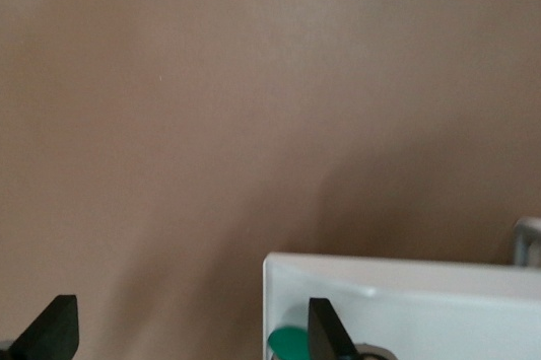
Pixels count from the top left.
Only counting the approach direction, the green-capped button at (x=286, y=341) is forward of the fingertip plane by 0.112 m.
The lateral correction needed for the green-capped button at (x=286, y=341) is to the right.
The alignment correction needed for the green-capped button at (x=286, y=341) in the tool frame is 0.059 m right and 0.083 m down.
